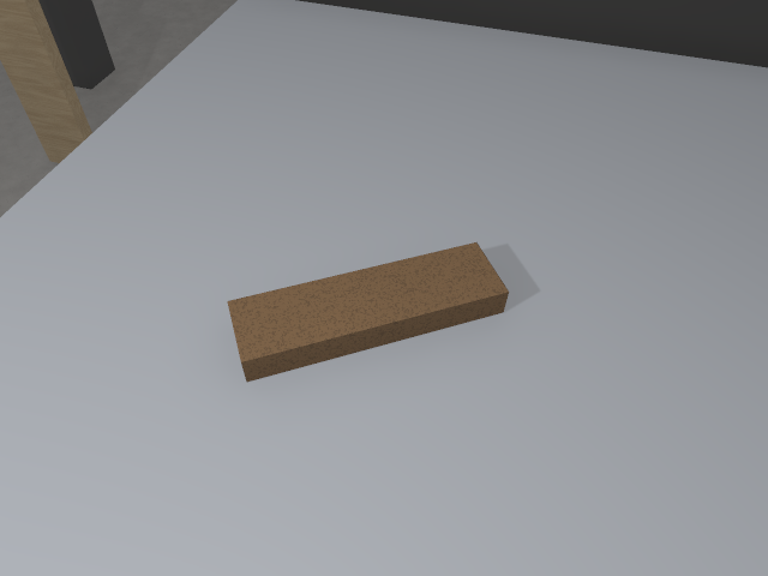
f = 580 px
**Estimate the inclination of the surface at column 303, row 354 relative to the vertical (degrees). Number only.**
0

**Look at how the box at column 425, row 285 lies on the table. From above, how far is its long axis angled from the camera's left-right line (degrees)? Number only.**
19

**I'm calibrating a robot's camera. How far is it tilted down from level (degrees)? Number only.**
48

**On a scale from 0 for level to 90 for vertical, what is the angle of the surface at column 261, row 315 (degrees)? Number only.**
0

